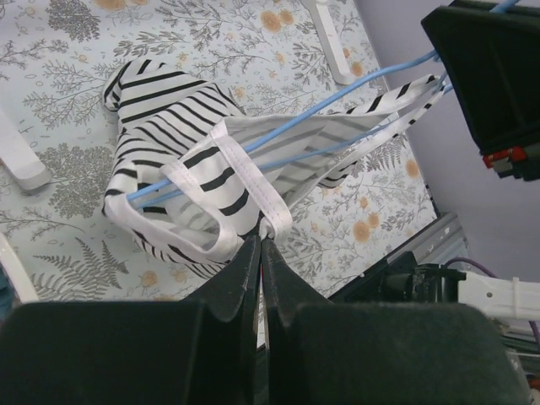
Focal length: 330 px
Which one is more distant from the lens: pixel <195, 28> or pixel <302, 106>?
pixel <302, 106>
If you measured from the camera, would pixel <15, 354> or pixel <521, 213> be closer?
pixel <15, 354>
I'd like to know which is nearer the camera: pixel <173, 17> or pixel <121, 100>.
pixel <121, 100>
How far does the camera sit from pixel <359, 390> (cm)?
2.9 cm
